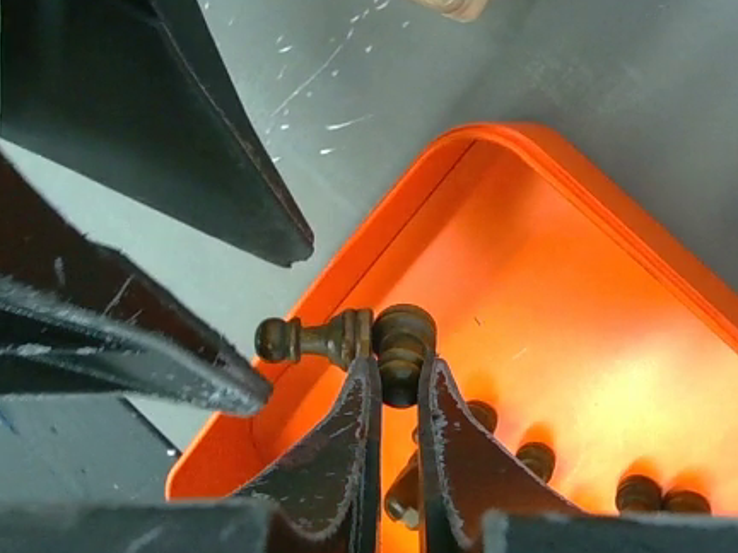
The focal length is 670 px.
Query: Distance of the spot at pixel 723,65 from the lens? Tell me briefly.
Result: Roughly 7.6 inches.
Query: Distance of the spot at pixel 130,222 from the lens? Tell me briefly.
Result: Roughly 11.7 inches.
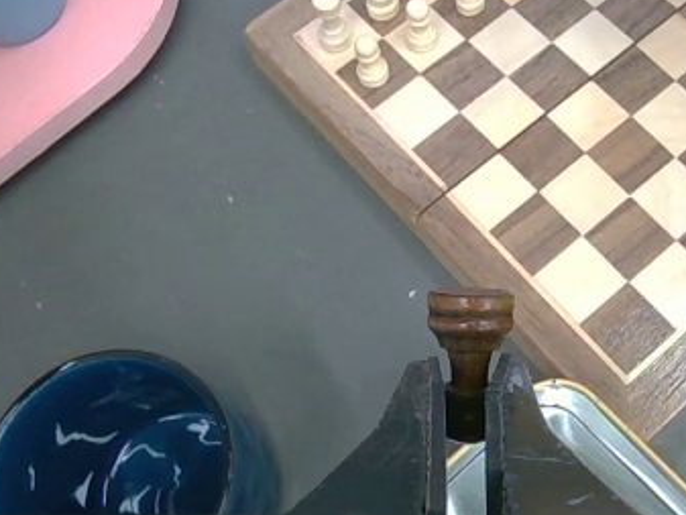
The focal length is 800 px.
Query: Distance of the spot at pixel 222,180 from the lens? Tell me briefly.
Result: Roughly 16.6 inches.
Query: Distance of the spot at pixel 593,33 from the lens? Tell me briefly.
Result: Roughly 15.4 inches.
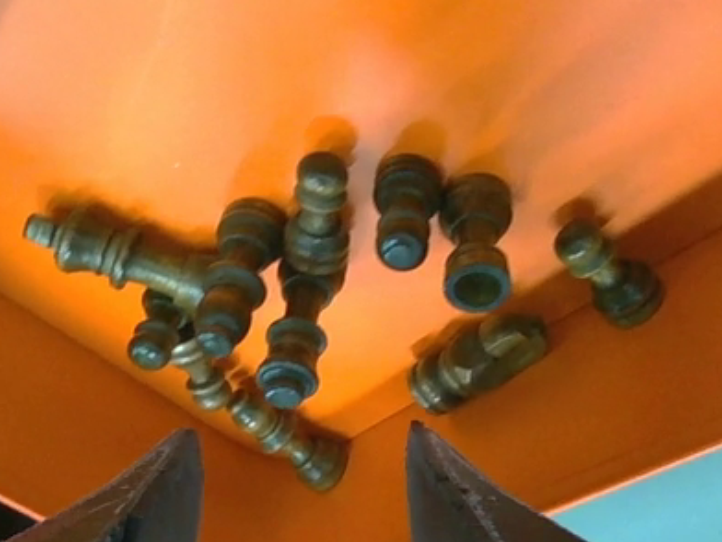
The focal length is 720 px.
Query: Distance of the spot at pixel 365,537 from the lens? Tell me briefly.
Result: Roughly 7.7 inches.
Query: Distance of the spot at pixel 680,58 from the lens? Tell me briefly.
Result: Roughly 5.8 inches.
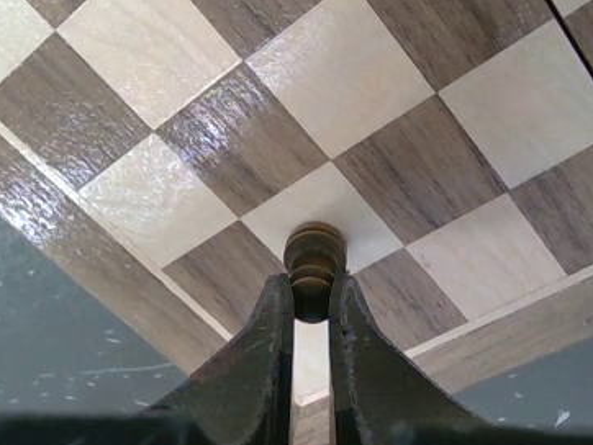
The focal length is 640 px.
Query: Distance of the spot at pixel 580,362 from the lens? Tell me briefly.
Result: Roughly 8.3 inches.
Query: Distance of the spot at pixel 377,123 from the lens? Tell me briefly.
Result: Roughly 5.7 inches.
